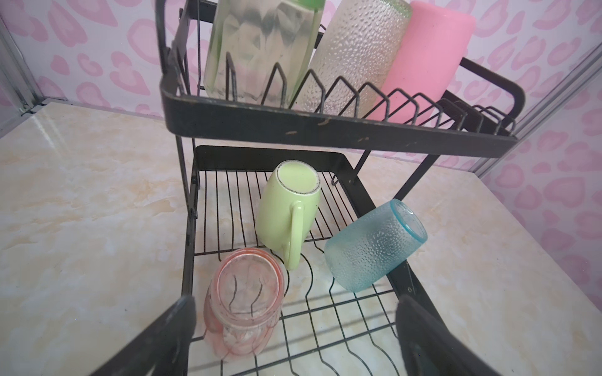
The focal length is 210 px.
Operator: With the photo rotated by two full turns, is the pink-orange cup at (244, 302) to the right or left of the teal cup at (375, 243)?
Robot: left
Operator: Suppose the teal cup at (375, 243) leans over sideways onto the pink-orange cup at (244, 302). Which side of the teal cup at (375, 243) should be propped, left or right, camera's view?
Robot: left
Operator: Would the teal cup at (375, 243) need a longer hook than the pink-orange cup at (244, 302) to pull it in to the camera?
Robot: yes
